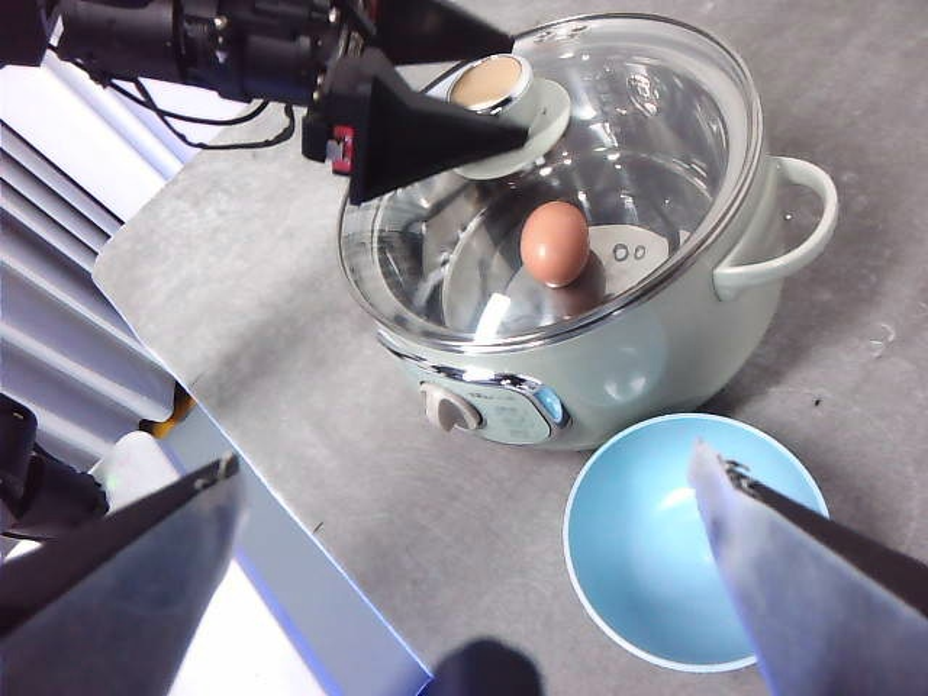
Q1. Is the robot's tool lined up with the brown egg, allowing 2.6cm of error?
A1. no

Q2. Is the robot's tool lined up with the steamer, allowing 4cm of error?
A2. no

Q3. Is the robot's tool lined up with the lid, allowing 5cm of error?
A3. no

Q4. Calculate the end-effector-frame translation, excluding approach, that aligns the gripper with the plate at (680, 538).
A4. right by 10.9cm / down by 14.8cm

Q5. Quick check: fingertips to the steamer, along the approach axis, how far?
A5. ~17.4cm

